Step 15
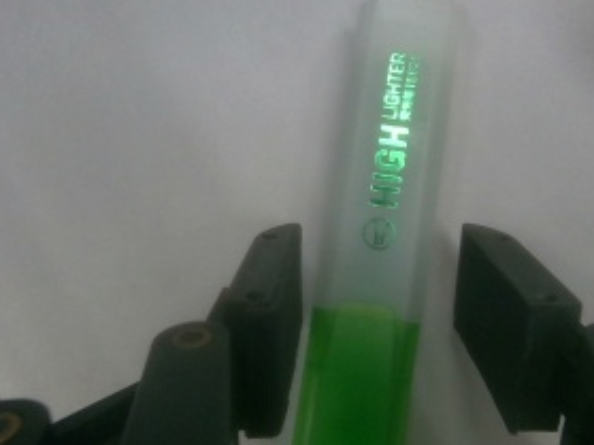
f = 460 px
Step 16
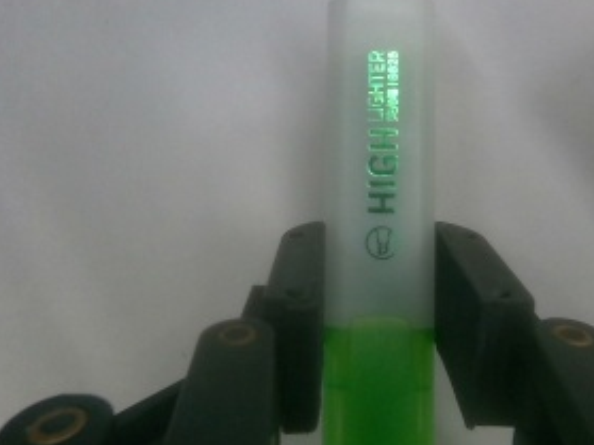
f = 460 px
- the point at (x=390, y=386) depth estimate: 8 centimeters
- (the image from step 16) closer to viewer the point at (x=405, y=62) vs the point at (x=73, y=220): the point at (x=405, y=62)
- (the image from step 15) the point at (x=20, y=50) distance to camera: 14 centimeters
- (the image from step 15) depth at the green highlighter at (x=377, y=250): 10 centimeters
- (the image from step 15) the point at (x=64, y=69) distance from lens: 14 centimeters
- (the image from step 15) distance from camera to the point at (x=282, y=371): 7 centimeters
